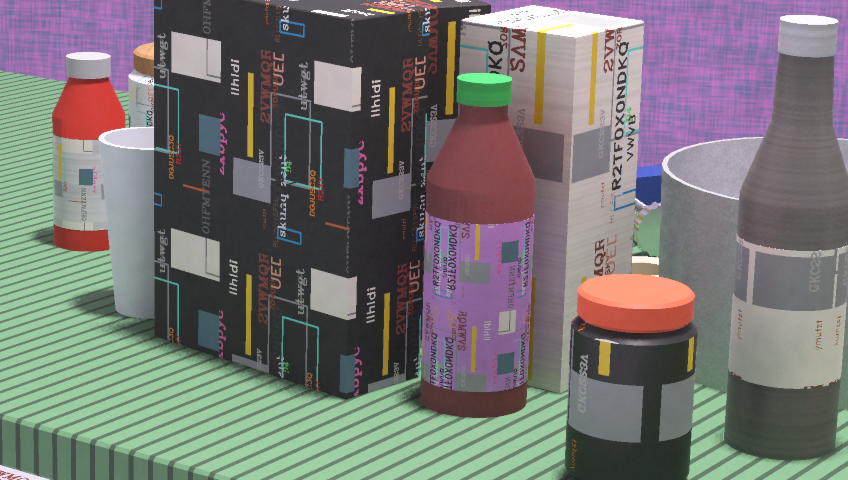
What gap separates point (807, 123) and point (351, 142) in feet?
0.814

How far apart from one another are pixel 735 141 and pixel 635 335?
345mm

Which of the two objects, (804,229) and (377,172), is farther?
(377,172)

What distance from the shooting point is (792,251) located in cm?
122.8

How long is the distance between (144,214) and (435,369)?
24.2 centimetres

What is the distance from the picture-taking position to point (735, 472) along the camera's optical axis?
123.6cm

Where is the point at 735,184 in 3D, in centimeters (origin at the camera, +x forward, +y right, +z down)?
(149.5, 19.7, -3.5)

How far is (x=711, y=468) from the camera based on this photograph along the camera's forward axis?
1241mm

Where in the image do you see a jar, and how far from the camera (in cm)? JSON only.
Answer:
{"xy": [631, 379], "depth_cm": 117.6}

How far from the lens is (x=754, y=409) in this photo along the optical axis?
1256 mm

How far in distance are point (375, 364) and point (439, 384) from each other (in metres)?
0.050

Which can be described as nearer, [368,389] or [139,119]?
[368,389]

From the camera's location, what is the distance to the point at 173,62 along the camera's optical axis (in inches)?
54.46

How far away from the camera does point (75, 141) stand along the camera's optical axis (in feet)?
5.262

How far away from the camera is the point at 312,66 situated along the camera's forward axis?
51.37 inches

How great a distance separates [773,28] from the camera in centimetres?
392.9

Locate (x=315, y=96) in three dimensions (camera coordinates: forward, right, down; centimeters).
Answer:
(130.7, -6.0, -7.9)

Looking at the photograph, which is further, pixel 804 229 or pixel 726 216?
pixel 726 216
